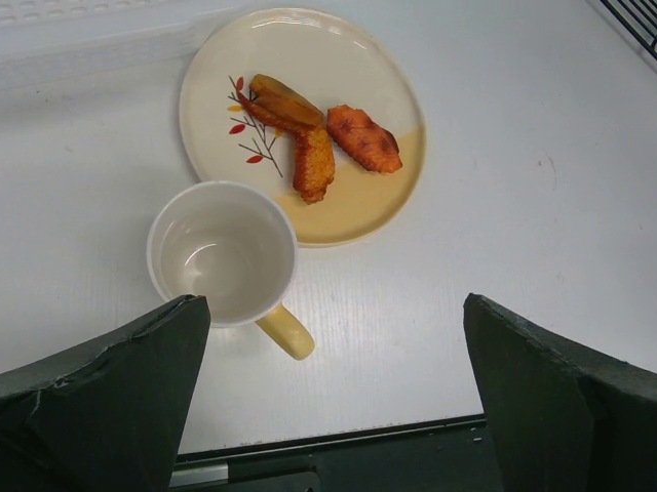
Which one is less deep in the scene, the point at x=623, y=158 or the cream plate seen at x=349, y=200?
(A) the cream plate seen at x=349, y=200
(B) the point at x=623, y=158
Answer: A
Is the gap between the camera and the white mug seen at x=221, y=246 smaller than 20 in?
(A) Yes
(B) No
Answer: A
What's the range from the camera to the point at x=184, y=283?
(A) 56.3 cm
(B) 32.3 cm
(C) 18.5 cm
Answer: B
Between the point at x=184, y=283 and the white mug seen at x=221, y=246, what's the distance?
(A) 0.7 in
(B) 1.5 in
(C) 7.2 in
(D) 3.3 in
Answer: B
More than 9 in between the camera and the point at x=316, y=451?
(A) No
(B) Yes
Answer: B
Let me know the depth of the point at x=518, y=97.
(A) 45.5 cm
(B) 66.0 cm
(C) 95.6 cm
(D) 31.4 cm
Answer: A
